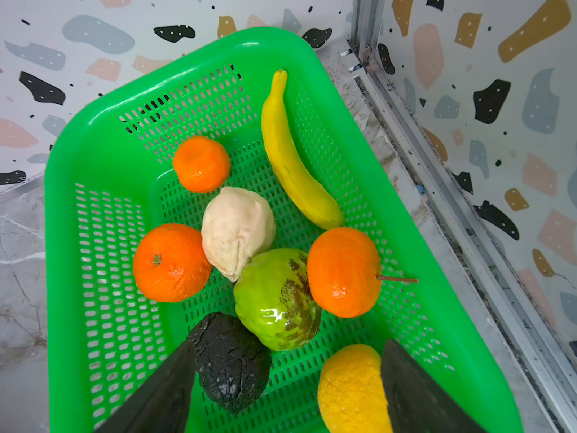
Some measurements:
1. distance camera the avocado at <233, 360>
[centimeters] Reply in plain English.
About 18.7 cm.
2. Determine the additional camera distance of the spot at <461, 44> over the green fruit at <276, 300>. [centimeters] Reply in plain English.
by 5.8 cm
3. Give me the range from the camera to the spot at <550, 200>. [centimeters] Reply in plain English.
Estimated at 20.6 cm.
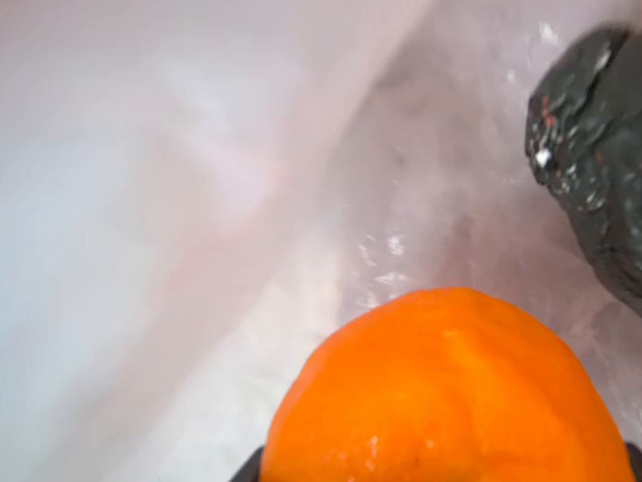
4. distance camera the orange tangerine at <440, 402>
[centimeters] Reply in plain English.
About 7.5 cm.
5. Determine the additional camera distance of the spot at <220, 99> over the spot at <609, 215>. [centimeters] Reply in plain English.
by 9.3 cm
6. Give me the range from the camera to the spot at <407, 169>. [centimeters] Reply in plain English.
Estimated at 15.4 cm.
